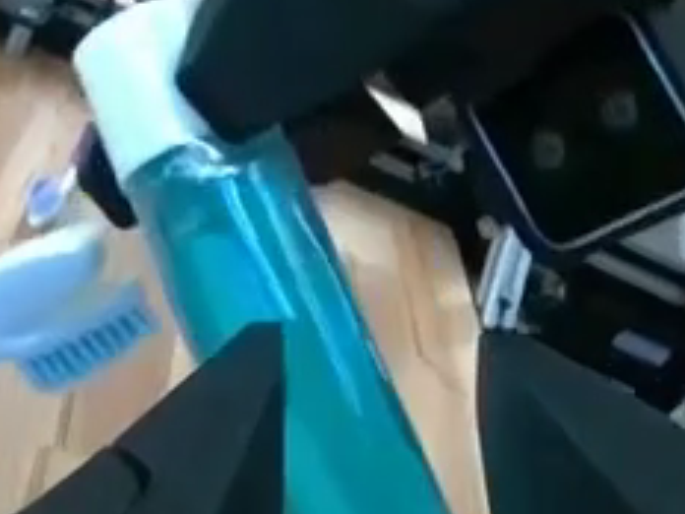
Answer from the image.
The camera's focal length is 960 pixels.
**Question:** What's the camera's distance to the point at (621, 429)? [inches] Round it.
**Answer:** 3 in

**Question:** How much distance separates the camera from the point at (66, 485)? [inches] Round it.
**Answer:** 3 in

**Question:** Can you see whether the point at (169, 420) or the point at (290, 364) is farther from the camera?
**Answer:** The point at (290, 364)

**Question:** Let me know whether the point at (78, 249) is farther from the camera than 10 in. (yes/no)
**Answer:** No

